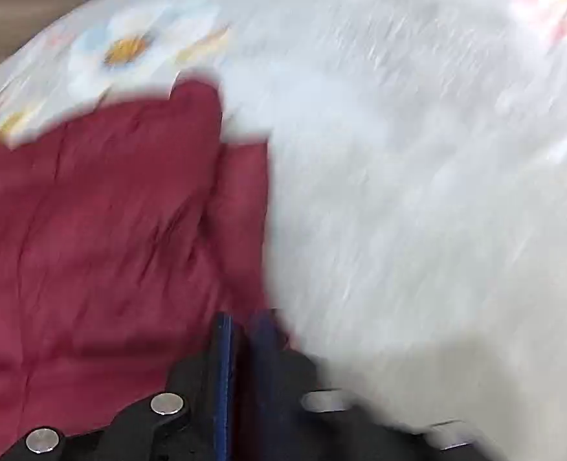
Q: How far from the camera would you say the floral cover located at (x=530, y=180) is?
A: approx. 16.7 cm
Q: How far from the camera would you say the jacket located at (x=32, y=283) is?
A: approx. 15.7 cm
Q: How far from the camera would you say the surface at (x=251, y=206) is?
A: approx. 17.8 cm
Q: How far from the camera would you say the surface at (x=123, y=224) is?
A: approx. 16.5 cm
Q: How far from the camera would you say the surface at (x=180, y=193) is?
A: approx. 17.3 cm
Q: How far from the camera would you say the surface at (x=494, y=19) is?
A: approx. 26.2 cm
